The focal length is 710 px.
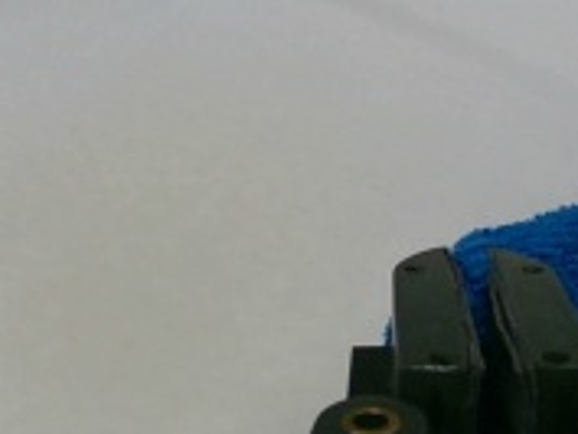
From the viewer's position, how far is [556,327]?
0.081 m

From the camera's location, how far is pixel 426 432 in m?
0.067

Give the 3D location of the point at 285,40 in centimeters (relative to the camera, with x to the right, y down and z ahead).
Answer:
(0.0, -6.5, 26.9)

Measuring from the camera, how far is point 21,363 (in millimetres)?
206

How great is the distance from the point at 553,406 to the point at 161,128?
203 millimetres

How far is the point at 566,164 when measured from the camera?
19.8cm

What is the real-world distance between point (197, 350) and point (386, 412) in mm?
127

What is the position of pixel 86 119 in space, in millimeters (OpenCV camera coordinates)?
(-70, -34, 270)

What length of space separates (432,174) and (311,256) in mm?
44

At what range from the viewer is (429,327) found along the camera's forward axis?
8.4 cm

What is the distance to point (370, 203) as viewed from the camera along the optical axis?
0.208 meters

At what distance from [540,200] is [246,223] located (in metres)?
0.086

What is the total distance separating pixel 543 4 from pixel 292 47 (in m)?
0.091

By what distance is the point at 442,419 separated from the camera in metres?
0.075

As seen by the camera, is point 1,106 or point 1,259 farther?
point 1,106

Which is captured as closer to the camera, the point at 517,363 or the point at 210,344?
the point at 517,363

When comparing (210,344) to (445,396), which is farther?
(210,344)

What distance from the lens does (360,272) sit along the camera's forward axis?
19.4cm

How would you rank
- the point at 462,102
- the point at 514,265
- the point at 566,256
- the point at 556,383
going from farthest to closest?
the point at 462,102, the point at 566,256, the point at 514,265, the point at 556,383

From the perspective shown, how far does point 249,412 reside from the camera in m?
0.176

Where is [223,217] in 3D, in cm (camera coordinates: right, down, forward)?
(-1.9, 0.0, 22.1)

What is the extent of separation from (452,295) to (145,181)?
0.164m

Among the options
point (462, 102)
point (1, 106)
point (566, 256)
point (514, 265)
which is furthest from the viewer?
point (1, 106)
